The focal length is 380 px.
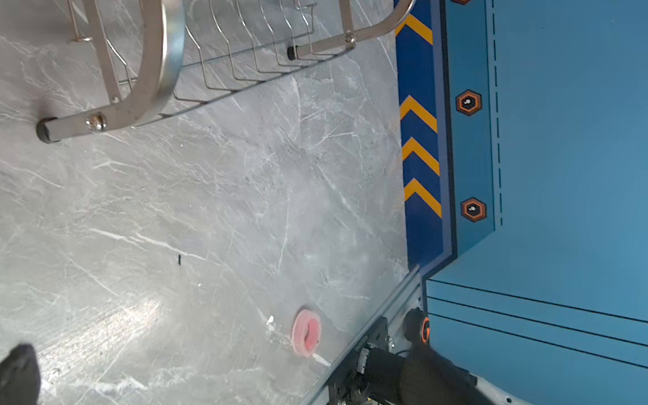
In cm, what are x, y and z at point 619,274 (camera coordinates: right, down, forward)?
(46.3, 9.9, 79.8)

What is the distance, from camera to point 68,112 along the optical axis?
22.2 centimetres

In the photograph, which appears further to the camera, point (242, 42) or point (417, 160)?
point (417, 160)

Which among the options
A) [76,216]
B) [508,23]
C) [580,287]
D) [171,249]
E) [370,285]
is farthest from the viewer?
[580,287]

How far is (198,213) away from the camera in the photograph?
340 millimetres

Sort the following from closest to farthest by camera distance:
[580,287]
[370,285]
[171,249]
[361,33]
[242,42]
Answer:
[171,249]
[242,42]
[361,33]
[370,285]
[580,287]

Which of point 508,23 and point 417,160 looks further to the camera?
point 417,160

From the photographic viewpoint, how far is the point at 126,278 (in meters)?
0.28

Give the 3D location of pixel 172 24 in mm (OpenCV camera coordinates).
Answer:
(-55, -61, 125)

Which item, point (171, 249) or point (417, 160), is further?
point (417, 160)

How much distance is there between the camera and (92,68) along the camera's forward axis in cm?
23.4

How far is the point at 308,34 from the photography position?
493 millimetres

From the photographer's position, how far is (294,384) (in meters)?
0.51

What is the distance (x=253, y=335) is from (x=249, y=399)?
6.1 cm

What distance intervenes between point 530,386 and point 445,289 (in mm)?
203

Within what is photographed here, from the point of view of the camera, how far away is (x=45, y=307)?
22.3cm

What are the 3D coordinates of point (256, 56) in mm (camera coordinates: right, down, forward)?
(-74, -149, 396)

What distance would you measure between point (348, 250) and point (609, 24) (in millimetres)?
534

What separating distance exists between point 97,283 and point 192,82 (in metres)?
0.18

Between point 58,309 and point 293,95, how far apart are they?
0.34m

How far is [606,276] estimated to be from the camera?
805 mm

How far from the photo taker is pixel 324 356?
570 mm

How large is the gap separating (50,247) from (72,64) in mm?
118
